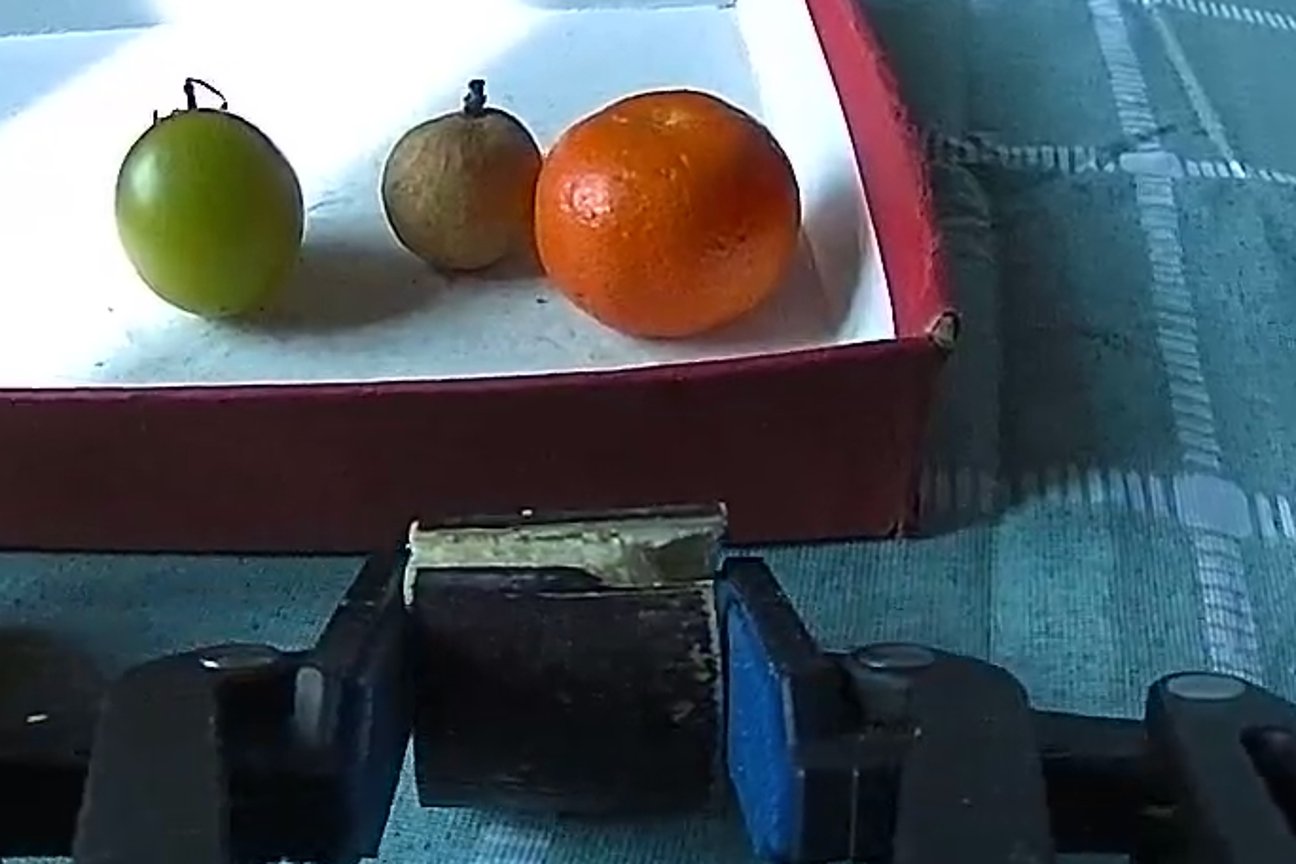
If this photo were flipped left-to-right, on which side would the green tomato at (211, 213) appear, left or right?
right
Approaching the dark cucumber chunk to sweep it apart from the green tomato at (211, 213): come at it from the left or right, in camera terms?
left
Would the horizontal pixel coordinate of the centre be larger than that of the shallow red box at (201, 459)?
yes
If the arm slides the orange mandarin at (669, 213) to the right in the image, does that move it toward or away from the brown longan?
away from
